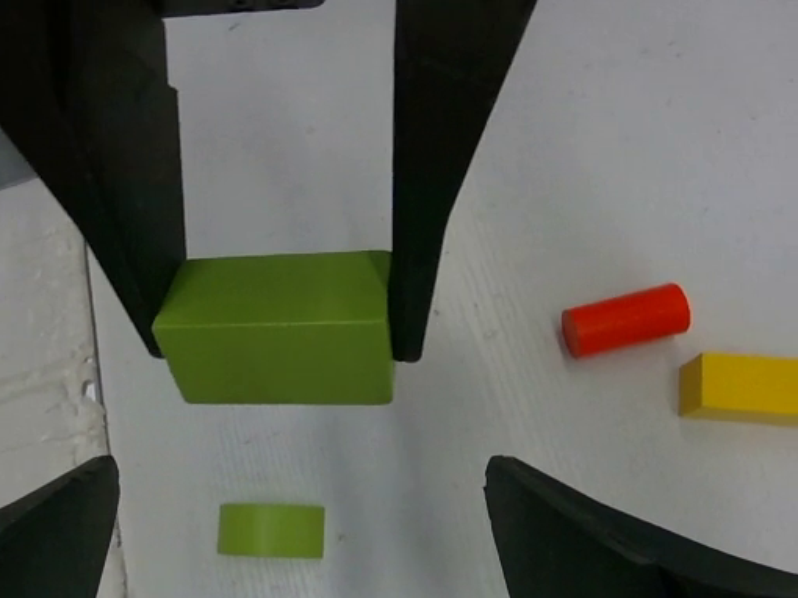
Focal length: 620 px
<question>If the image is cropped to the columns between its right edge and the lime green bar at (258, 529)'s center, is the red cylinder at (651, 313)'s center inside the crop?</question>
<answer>yes</answer>
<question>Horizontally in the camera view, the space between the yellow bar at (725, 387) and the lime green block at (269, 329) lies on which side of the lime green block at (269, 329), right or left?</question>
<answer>right</answer>
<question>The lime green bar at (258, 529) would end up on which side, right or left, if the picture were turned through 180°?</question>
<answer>right</answer>
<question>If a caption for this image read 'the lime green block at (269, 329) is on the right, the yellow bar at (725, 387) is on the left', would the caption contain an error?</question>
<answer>yes</answer>
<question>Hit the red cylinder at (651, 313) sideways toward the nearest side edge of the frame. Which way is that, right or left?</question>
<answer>right</answer>
